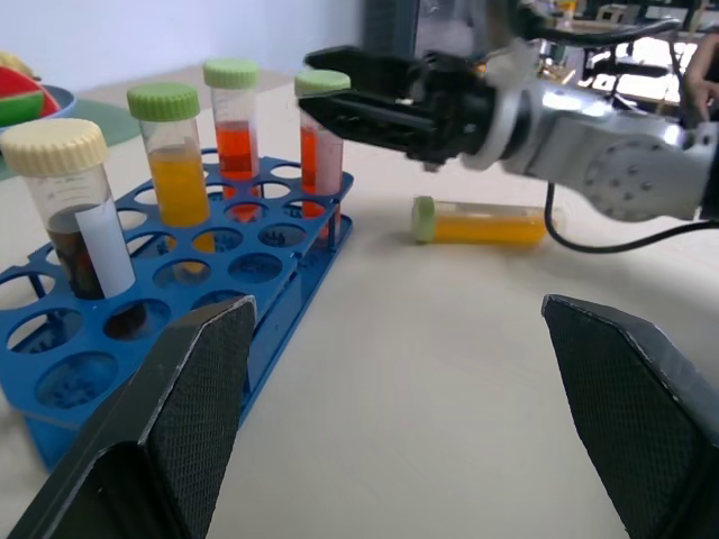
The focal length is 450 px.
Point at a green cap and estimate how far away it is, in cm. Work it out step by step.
Position in the image: (161, 101)
Opposite edges: (130, 104), (198, 99)
Size in the image = √((198 - 130)² + (104 - 99)²) = 68 px
Actual size ≈ 3.2 cm
Depth = focal length · actual size / size in the image = 450 · 3.2 / 68 = 21.2 cm
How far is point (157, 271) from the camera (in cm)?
22.6
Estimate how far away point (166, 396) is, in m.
0.06
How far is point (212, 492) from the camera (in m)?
0.07
